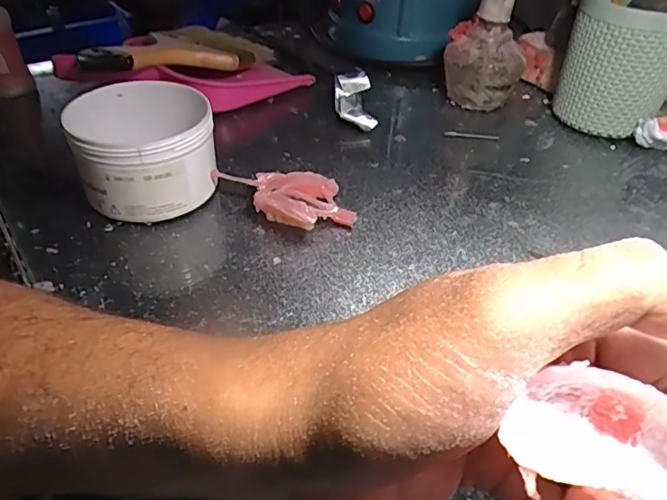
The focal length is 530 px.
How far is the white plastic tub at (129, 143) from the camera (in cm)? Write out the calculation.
Edge pixels: (60, 124), (213, 124)
Physical size ≈ 10.6 cm
Size in pixels = 213 - 60 = 153 px
Distance = focal length · physical size / size in pixels = 530 · 10.6 / 153 = 36.7 cm
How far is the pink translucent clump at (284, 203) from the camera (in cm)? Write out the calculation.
Edge pixels: (212, 172), (356, 219)
Physical size ≈ 10.6 cm
Size in pixels = √((356 - 212)² + (219 - 172)²) = 151 px
Distance = focal length · physical size / size in pixels = 530 · 10.6 / 151 = 37.2 cm
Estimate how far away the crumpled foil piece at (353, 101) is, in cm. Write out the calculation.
Edge pixels: (353, 72), (365, 132)
Physical size ≈ 5.5 cm
Size in pixels = √((365 - 353)² + (132 - 72)²) = 61 px
Distance = focal length · physical size / size in pixels = 530 · 5.5 / 61 = 47.8 cm
